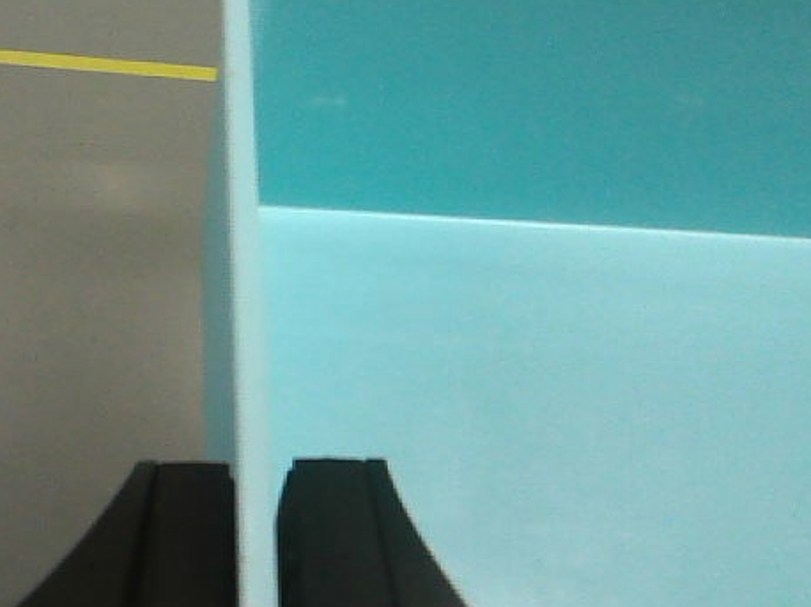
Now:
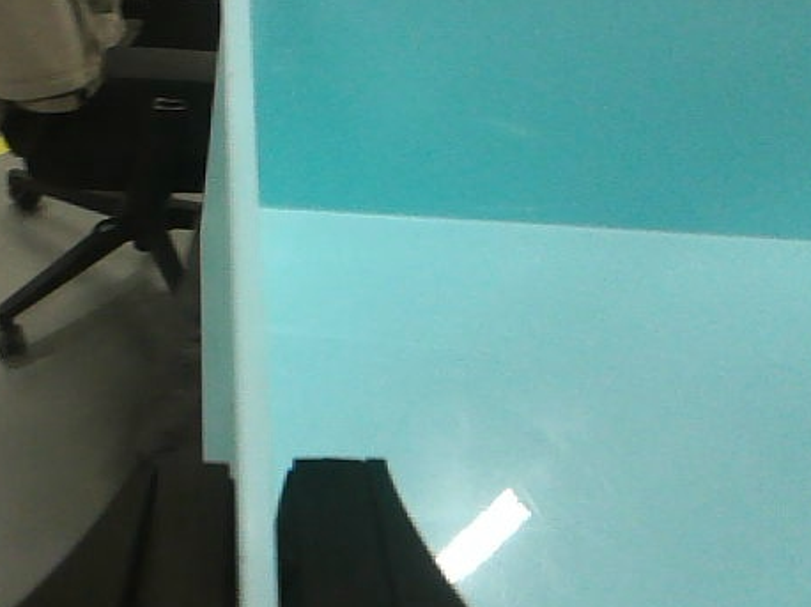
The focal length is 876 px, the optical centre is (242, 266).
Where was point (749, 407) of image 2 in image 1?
[760, 394]
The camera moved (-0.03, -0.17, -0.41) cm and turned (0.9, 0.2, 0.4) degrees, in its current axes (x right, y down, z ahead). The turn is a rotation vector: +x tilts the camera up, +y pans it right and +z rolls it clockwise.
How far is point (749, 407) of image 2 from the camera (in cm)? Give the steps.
In image 1: (760, 394)
Lens distortion: small
With the camera's turn undone = (760, 394) rotated by (-0.9, -0.2, -0.4) degrees = (758, 404)
Disparity in x = 758 − 749 = 9 px, too small to triangulate
Depth ≈ 23.5 cm
